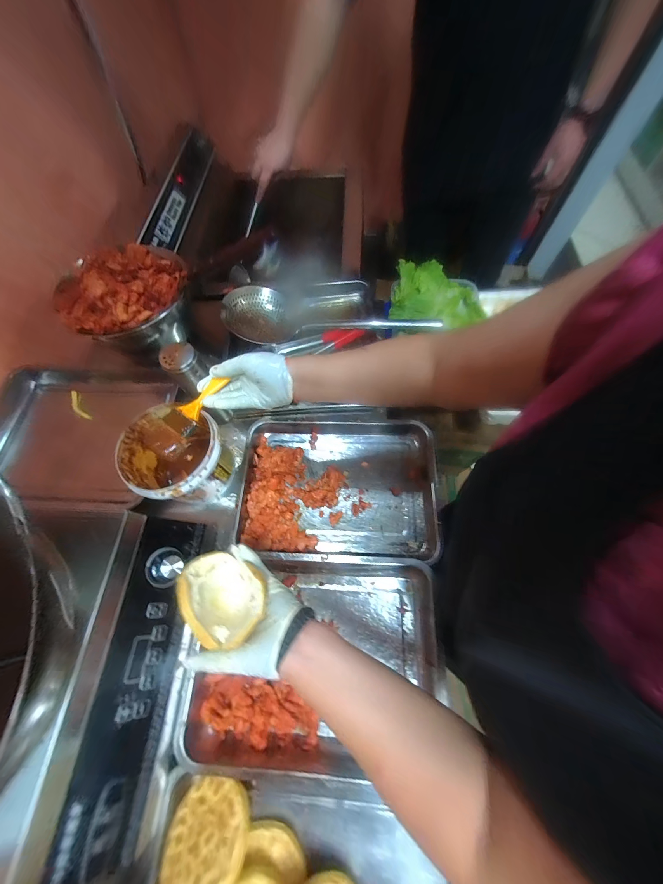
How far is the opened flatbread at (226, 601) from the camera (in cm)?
36.8
